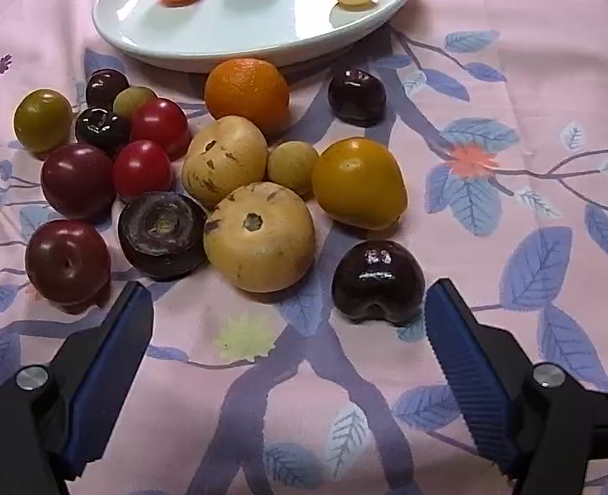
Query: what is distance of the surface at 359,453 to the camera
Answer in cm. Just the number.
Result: 13.4
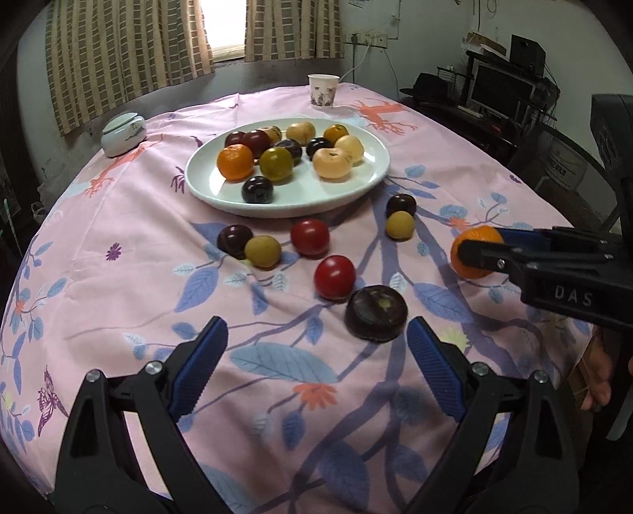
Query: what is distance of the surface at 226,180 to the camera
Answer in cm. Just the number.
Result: 27.9
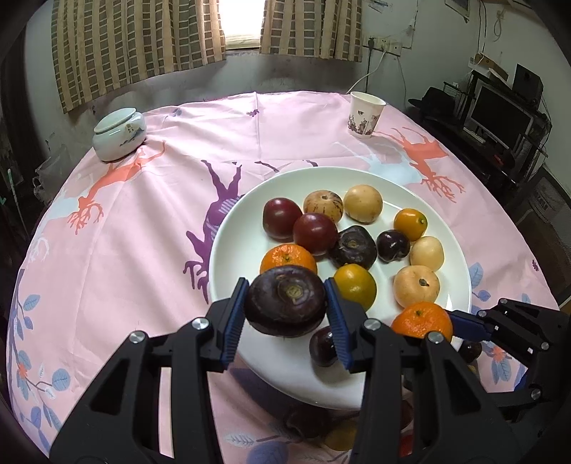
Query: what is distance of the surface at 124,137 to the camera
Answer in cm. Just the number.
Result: 32.9
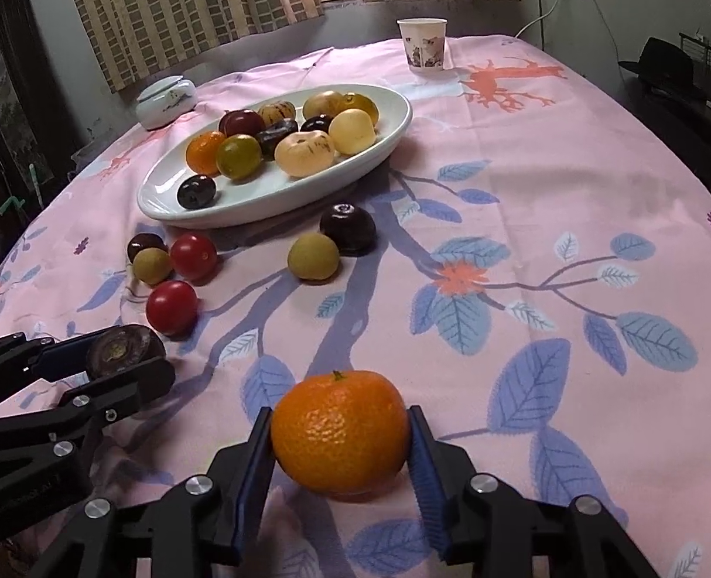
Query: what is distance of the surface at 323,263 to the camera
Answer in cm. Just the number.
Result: 19.0
